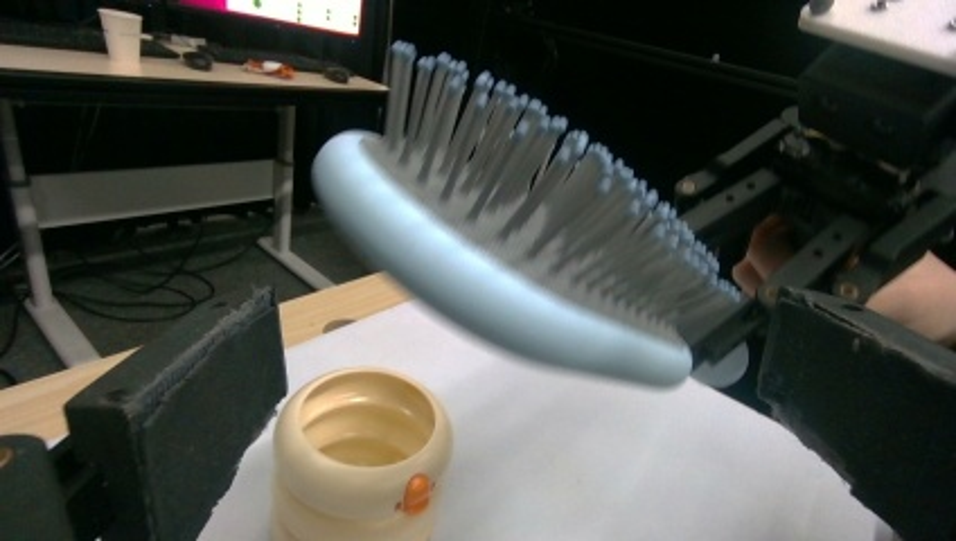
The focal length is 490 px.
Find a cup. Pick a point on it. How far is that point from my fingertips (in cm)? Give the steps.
Where the fingertips would meet: at (520, 303), depth ≈ 11.4 cm
Cup: at (364, 429), depth ≈ 31.9 cm
Forward = object depth − fingertip depth = 31.9 − 11.4 = 20.5 cm
Right of the fingertips ≈ -8.4 cm
Down from the fingertips ≈ 9.6 cm
Total distance = √(forward² + right² + down²) = √(20.5² + (-8.4)² + 9.6²) = 24.1 cm
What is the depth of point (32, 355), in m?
1.24
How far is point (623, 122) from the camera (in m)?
1.32
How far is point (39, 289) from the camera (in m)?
1.32
